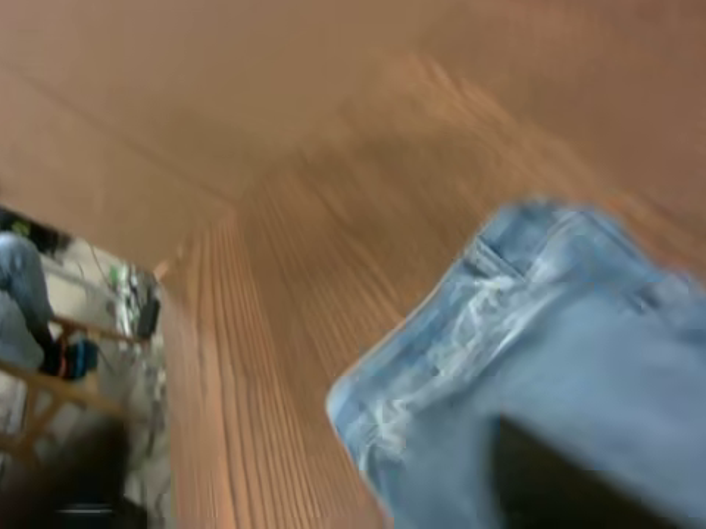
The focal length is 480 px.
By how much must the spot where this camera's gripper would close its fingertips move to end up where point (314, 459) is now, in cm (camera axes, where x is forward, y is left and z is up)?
(26.0, 2.0, -11.1)

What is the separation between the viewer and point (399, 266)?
15.82 inches

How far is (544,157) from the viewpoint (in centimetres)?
37.5

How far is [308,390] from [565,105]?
30.5cm

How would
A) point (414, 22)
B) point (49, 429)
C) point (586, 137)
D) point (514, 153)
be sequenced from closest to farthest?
point (586, 137) → point (514, 153) → point (414, 22) → point (49, 429)

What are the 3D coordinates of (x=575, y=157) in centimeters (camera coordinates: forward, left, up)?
(35.9, -15.9, 7.7)

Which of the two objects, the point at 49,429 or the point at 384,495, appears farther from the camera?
the point at 49,429

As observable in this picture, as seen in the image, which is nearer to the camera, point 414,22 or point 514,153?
point 514,153

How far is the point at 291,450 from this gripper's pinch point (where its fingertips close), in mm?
299

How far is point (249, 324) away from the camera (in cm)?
47.7

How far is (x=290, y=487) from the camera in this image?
353 mm

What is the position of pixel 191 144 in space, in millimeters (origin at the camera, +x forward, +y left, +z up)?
(560, 195, 145)

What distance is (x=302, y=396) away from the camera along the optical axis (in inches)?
15.38

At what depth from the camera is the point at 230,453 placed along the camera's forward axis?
1.322ft

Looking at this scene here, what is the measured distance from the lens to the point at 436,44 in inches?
20.98

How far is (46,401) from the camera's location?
2.410 meters

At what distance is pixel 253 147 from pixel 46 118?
233mm

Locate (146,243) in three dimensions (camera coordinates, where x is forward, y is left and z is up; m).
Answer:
(0.625, 0.282, 0.029)

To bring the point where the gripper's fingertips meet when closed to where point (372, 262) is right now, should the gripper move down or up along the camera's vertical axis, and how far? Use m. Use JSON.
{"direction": "up", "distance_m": 0.036}

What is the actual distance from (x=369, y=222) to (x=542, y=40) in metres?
0.223

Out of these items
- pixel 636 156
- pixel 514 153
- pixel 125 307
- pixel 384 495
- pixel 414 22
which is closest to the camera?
pixel 384 495

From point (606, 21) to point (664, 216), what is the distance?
0.202m

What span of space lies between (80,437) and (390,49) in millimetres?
2611

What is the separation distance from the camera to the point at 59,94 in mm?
481

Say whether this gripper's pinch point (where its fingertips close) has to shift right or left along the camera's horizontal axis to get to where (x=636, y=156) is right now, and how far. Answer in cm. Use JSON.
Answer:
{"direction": "right", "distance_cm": 19.6}

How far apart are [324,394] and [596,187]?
0.810ft

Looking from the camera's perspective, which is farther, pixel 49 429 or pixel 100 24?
pixel 49 429
